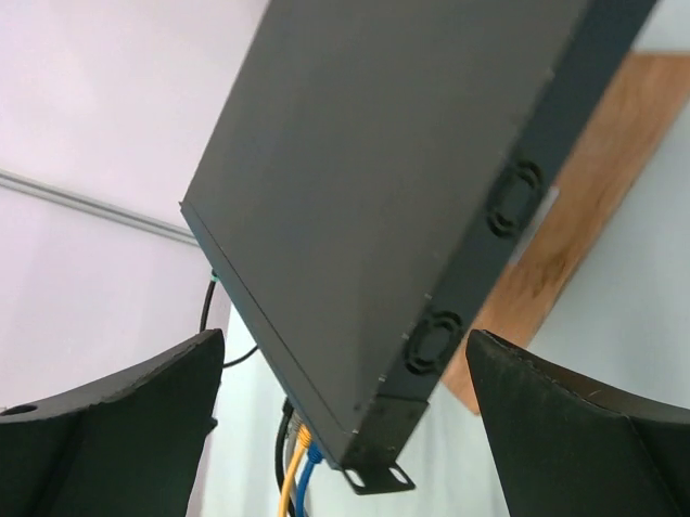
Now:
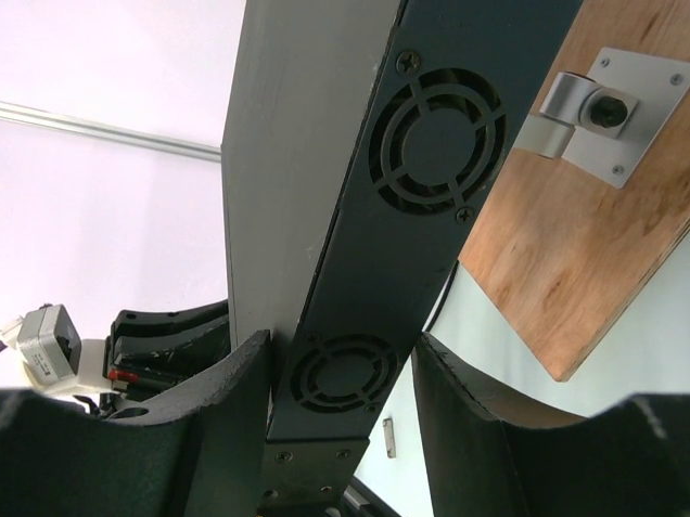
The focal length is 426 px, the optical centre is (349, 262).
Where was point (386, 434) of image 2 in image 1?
hidden
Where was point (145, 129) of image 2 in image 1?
[45, 180]
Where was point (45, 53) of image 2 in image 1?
out of view
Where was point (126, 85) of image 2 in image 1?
[41, 133]
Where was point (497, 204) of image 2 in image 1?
hidden
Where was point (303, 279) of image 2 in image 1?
[432, 272]
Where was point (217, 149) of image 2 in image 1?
[123, 210]
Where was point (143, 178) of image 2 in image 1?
[31, 230]
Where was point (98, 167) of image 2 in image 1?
out of view
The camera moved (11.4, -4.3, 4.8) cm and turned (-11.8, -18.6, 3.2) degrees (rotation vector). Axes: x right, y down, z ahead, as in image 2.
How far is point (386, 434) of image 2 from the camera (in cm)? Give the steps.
Same point in image 1: hidden, so can't triangulate
Depth ≈ 68.4 cm
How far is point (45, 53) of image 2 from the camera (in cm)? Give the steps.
Same point in image 1: out of view, so can't triangulate
Depth ≈ 76.5 cm
